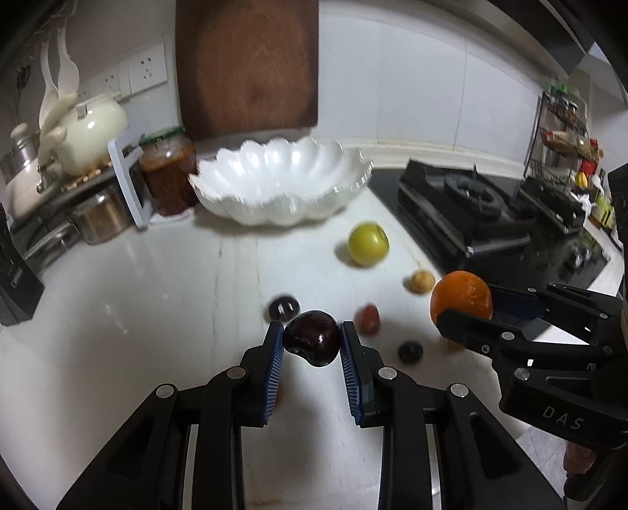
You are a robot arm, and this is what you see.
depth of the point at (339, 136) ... 19.1 inches
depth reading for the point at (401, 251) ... 11.5 inches
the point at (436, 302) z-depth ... 5.4 inches
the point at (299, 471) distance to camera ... 4.9 inches
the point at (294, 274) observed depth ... 10.5 inches
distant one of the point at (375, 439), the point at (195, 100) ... the point at (195, 100)
